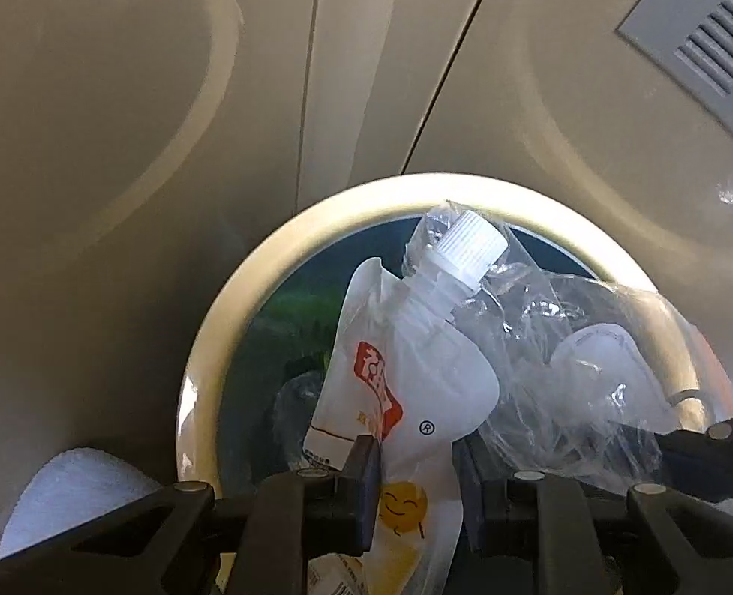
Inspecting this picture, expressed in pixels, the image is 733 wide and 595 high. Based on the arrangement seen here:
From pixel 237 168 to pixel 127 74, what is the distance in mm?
118

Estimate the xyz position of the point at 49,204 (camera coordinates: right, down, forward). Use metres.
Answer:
(-0.103, -0.030, 0.159)

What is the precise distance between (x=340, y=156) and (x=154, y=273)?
178 mm

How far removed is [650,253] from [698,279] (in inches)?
1.30

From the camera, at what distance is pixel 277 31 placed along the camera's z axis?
0.685ft

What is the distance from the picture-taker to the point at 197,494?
0.092 meters

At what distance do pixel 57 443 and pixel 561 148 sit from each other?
32.4 cm

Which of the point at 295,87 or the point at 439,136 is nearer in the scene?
the point at 295,87

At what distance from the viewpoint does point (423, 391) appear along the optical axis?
150 mm

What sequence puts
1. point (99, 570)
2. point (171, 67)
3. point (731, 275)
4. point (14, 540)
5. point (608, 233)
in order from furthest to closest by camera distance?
point (608, 233), point (731, 275), point (14, 540), point (171, 67), point (99, 570)

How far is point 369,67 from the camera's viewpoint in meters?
0.318

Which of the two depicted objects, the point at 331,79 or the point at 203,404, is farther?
the point at 331,79

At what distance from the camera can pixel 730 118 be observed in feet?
0.636

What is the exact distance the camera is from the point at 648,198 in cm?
26.8

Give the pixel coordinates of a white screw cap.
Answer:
[469,246]

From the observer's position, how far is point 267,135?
0.274 m

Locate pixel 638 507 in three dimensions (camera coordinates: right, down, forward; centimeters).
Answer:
(4.4, 3.5, 7.9)

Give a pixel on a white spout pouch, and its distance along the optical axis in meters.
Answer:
[416,369], 0.154 meters

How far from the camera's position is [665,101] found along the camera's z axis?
0.700 ft
